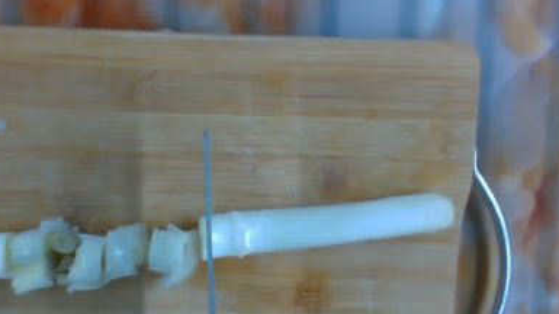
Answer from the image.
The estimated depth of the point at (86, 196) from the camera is 31.8 centimetres.
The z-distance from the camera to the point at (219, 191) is 32.5 centimetres.
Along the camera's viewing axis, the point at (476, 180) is 34.8 centimetres out.
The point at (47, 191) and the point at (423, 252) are 19.2 centimetres apart.
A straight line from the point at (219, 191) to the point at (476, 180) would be 13.3 centimetres long.
